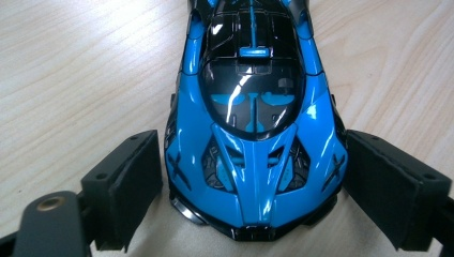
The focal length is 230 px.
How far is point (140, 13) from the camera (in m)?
0.158
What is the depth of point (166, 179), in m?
0.092
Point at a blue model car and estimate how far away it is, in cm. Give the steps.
Location: (254, 144)
Opposite edges: (168, 119), (341, 119)
Apparent size = 341 - 168 = 173 px
True size: about 5.9 cm
Distance = focal length * true size / apparent size = 230 * 5.9 / 173 = 7.8 cm
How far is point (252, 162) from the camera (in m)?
0.072
